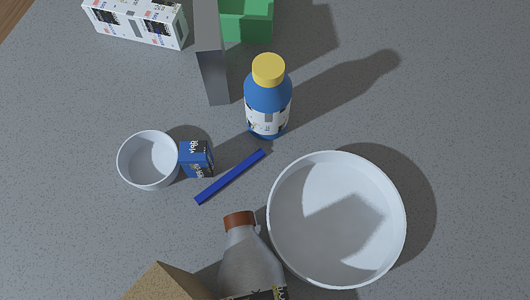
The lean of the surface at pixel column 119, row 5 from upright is 90°.
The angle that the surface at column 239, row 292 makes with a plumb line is 68°.
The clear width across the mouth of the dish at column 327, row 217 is 131mm.
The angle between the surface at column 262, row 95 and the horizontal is 62°.
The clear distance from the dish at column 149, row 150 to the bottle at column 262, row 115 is 82mm.
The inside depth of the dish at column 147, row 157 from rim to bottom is 23mm.
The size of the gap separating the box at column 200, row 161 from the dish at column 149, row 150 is 7mm.
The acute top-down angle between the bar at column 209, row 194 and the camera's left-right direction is 39°.
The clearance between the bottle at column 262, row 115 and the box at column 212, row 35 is 26mm.
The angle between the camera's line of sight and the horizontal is 67°.
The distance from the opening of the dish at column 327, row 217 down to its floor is 27mm.
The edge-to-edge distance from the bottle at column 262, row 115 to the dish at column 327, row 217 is 43mm.
